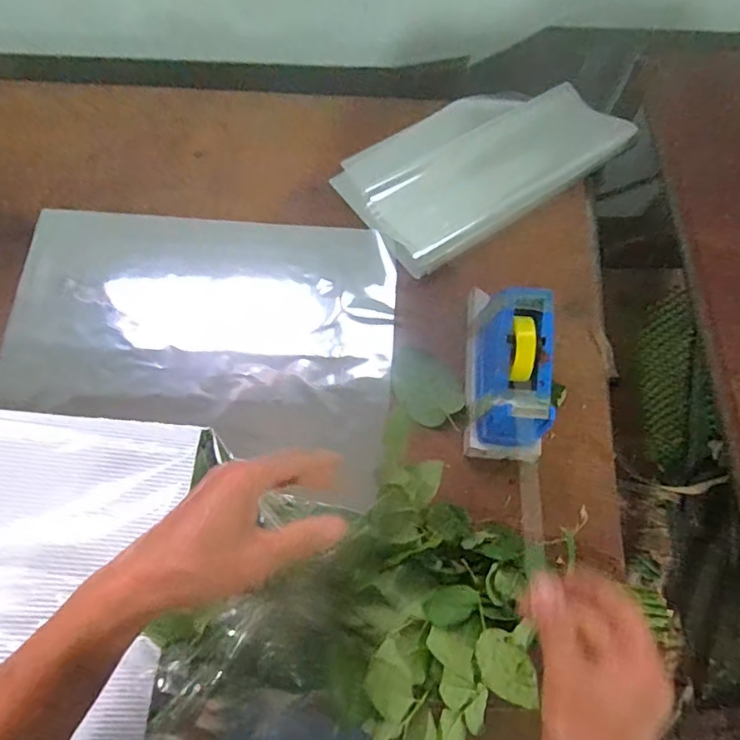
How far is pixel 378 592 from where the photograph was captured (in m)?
0.432

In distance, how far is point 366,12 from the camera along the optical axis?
2.562ft

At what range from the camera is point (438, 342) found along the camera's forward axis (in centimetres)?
59.4

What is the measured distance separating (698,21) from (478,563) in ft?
2.521

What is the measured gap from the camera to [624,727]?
1.001 feet

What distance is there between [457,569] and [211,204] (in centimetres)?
53.3

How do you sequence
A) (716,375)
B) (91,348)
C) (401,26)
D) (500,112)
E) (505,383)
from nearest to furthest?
(505,383) < (716,375) < (91,348) < (500,112) < (401,26)

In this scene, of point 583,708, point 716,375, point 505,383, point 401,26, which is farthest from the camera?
point 401,26

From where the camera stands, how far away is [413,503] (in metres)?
0.462

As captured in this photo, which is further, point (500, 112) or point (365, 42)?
point (365, 42)

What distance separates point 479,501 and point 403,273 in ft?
0.840

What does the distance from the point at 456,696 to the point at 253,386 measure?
338 mm

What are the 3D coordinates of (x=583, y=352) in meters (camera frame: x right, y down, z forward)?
(0.228, -0.019, 0.587)

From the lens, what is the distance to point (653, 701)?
1.022ft

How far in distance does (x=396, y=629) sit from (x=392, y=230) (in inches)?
16.10

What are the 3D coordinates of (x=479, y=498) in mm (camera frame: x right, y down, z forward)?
(109, 128, 547)

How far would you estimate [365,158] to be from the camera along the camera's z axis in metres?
0.664

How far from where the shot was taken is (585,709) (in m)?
0.311

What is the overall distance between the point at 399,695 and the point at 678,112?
0.765m

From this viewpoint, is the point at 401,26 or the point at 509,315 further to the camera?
the point at 401,26

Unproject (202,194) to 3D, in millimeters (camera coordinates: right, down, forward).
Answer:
(-213, -224, 699)

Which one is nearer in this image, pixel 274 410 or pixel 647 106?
pixel 274 410

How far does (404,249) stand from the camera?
2.002 feet
